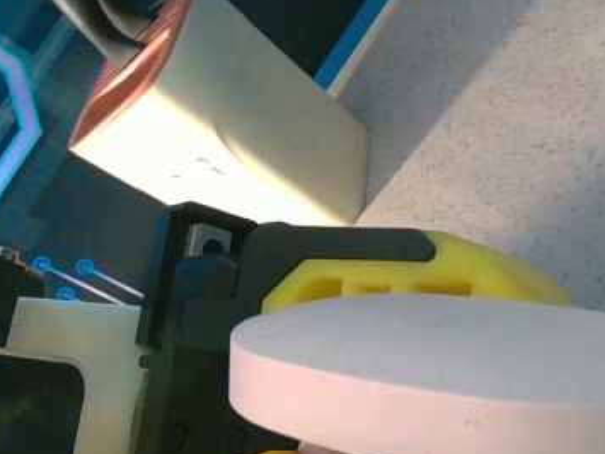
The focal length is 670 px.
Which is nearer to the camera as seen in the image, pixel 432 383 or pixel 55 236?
pixel 432 383

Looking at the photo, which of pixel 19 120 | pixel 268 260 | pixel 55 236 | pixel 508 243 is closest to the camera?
pixel 268 260

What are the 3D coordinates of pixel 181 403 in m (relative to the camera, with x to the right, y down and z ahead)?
(-0.024, 0.036, 0.137)

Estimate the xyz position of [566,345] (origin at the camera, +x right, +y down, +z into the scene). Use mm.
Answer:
(29, 13, 72)

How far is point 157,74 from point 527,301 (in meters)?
0.38

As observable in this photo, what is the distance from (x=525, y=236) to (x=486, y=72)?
0.559ft

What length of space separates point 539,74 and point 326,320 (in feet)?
1.43

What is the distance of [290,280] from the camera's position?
0.409ft

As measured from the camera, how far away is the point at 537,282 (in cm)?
11.0

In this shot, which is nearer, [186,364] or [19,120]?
[186,364]

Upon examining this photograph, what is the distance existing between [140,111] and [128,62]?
0.07 m

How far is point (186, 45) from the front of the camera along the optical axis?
0.46 m

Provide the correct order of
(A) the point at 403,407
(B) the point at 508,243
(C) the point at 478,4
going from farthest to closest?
(C) the point at 478,4 → (B) the point at 508,243 → (A) the point at 403,407

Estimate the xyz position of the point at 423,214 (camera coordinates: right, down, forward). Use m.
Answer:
(0.090, -0.009, 0.490)

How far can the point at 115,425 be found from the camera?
147 mm

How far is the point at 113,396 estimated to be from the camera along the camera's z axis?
0.15 m

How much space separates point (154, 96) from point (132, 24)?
92 millimetres

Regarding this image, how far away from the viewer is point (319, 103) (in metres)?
0.56

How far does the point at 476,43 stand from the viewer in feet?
1.80

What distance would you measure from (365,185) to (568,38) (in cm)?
19.5

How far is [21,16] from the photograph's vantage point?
635 millimetres

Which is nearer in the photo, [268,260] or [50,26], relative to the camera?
[268,260]

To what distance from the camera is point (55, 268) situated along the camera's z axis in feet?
2.35
